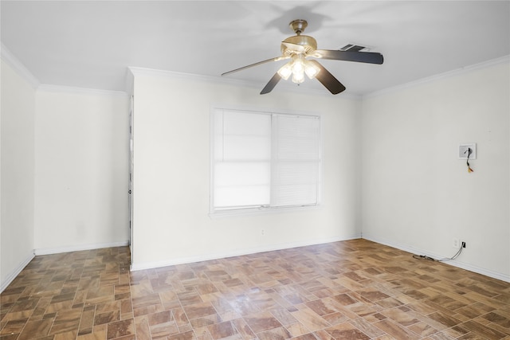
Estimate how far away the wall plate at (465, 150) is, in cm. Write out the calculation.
Opposite edges: (458, 151), (476, 151)
Real size ≈ 22.4 cm
Size in pixels = 476 - 458 = 18 px
Focal length ≈ 300 px
Distance = focal length * real size / size in pixels = 300 * 22.4 / 18 = 373.3 cm
